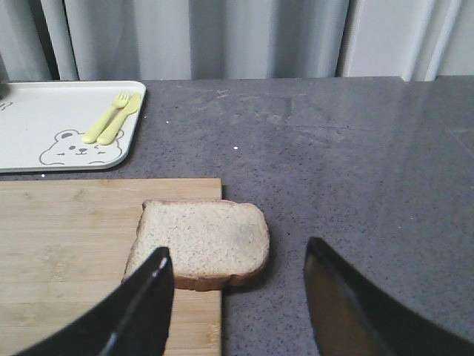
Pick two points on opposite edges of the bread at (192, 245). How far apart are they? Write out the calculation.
Real span ~ 13.5 cm
Endpoints: (133, 245), (269, 245)
Span in pixels = 269 - 133 = 136 px
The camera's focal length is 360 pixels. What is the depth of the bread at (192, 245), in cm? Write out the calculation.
Depth = focal length * real span / span in pixels = 360 * 13.5 / 136 = 35.7 cm
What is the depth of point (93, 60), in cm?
72.6
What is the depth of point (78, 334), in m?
0.069
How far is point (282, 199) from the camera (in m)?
0.465
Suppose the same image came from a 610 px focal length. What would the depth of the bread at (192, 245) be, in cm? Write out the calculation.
Depth = focal length * real span / span in pixels = 610 * 13.5 / 136 = 60.6 cm
